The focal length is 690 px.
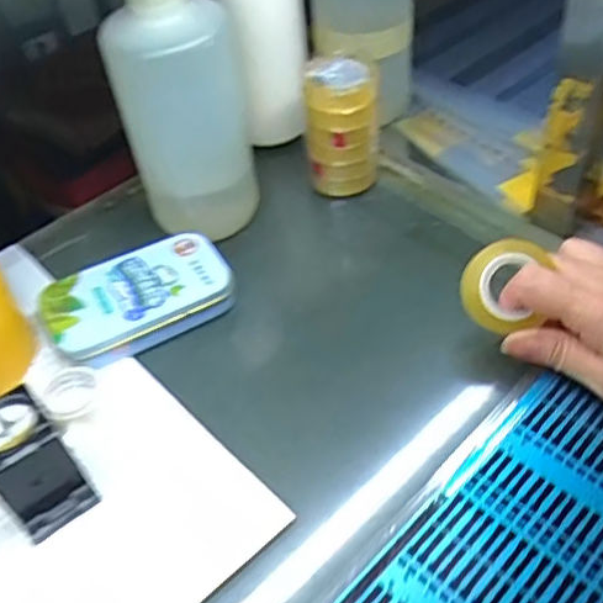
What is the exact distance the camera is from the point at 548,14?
0.53 meters

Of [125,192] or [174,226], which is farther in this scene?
[125,192]

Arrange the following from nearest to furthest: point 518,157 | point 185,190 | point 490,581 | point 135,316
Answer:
point 490,581, point 135,316, point 185,190, point 518,157

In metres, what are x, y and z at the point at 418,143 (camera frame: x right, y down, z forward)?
(0.092, -0.123, 0.548)

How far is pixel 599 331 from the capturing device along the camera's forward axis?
1.111 ft

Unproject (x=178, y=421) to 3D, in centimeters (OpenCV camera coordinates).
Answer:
(-6.7, 6.5, 37.1)

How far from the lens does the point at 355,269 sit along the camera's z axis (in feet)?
1.66

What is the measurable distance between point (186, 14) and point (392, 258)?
0.21 metres

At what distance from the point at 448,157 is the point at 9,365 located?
0.34 m

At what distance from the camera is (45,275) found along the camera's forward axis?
0.46 metres

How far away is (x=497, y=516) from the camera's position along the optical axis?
0.32 metres

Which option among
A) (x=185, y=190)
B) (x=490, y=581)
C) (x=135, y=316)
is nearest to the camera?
(x=490, y=581)

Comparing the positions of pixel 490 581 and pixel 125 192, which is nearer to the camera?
pixel 490 581

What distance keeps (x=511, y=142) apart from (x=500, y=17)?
13.7 centimetres

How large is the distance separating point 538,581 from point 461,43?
49.7 centimetres

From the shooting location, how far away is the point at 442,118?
1.822 ft

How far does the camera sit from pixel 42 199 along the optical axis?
4.098 feet

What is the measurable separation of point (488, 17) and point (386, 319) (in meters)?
0.28

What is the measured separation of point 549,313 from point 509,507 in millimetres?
100

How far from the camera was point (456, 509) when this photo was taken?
12.65 inches

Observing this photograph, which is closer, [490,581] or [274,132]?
[490,581]

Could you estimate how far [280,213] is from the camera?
0.54m

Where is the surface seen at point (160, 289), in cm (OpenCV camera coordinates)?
(-8.5, -0.7, 41.7)
